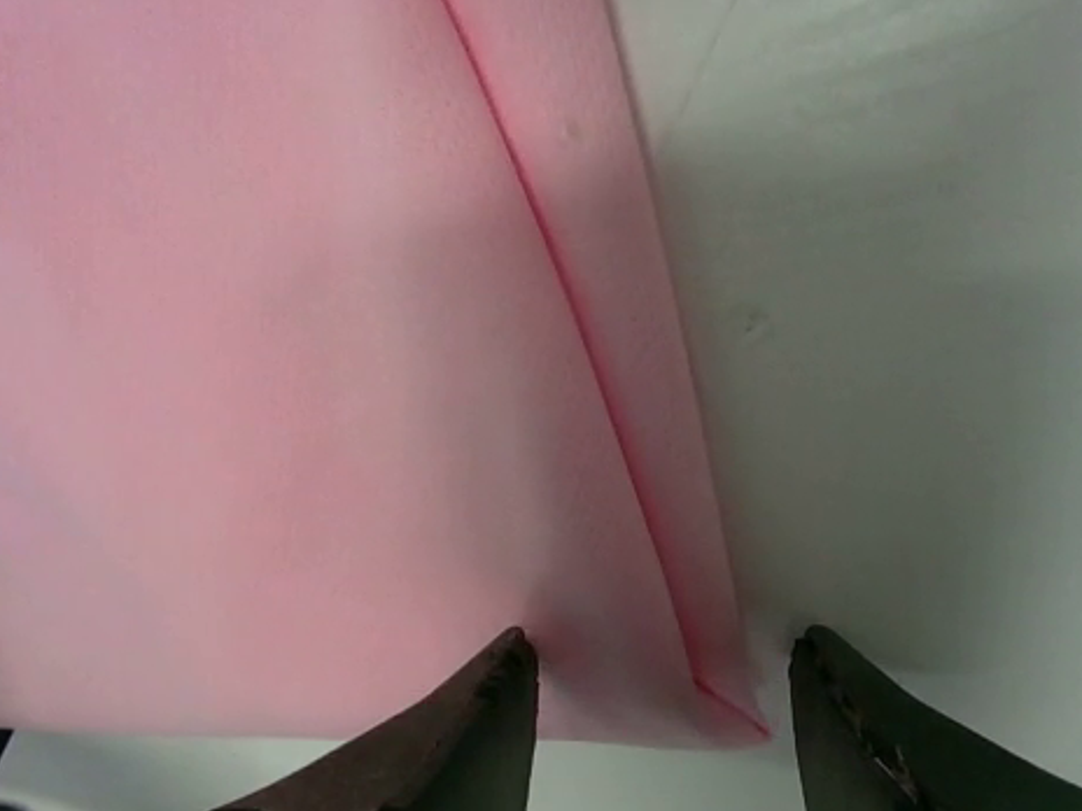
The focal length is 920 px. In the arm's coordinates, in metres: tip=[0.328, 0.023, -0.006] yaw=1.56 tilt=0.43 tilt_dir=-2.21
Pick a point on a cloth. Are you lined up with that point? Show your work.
Cloth: pixel (304, 376)
Going straight down, the gripper lands at: (664, 646)
Offset right in the image ≈ -0.059 m
Offset up in the image ≈ 0.039 m
Image right, in the arm's axes = (cos(yaw), sin(yaw)) = (cos(1.56), sin(1.56)) = (0.011, 1.000)
Image up, in the arm's axes = (-sin(yaw), cos(yaw)) = (-1.000, 0.011)
Move = offset right * image right + offset up * image up = -0.059 * (0.011, 1.000) + 0.039 * (-1.000, 0.011) = (-0.040, -0.059) m
Target = tip + move = (0.328, 0.023) + (-0.040, -0.059) = (0.288, -0.036) m
Length of the move = sqrt((-0.040)^2 + (-0.059)^2) = 0.071 m
Lined up (within 0.02 m)? 0.071 >= 0.02, so no
